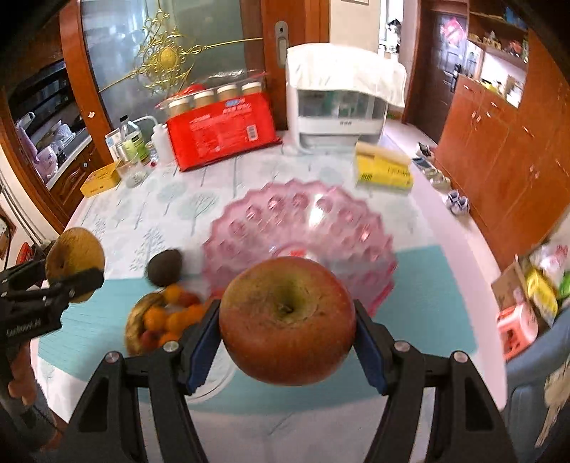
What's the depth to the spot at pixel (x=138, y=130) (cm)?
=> 52.0 cm
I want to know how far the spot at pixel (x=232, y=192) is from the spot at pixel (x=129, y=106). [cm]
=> 57.1 cm
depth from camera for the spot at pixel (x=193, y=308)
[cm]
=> 27.9 cm
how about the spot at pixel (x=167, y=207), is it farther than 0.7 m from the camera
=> Nope
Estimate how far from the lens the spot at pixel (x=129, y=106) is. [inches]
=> 19.7 in
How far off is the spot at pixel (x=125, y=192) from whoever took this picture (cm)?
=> 51.7 cm
